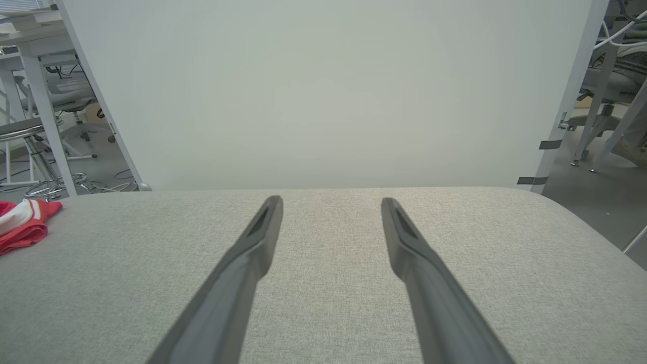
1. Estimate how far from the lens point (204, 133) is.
703 millimeters or so.
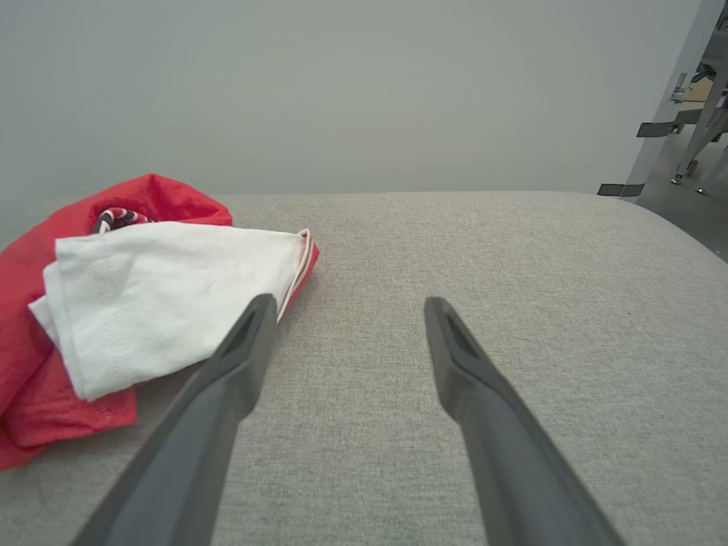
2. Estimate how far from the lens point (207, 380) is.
75 millimeters or so.
